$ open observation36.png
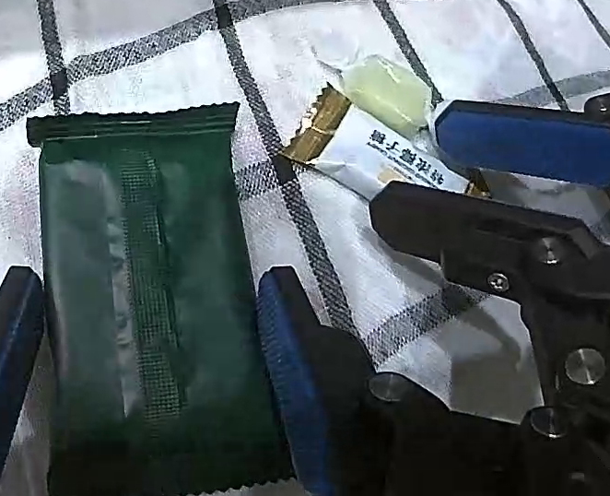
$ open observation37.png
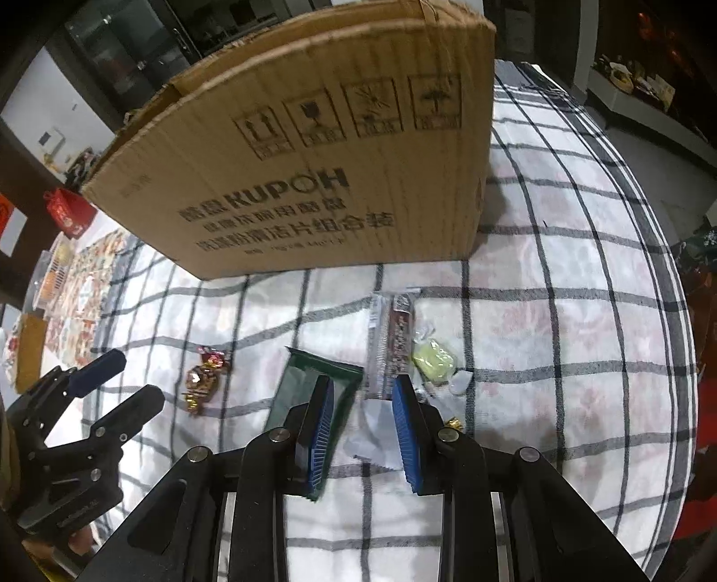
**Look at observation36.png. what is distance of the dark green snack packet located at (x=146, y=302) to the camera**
11.4 centimeters

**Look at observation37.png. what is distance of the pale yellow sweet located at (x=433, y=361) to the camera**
15.1 centimeters

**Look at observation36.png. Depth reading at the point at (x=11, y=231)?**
12.1 centimeters

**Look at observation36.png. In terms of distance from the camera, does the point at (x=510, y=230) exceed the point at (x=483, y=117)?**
No

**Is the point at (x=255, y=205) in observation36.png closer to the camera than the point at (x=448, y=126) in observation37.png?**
No

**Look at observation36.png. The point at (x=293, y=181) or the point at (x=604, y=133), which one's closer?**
The point at (x=604, y=133)

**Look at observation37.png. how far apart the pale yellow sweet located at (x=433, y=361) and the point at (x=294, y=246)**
10.9 centimeters

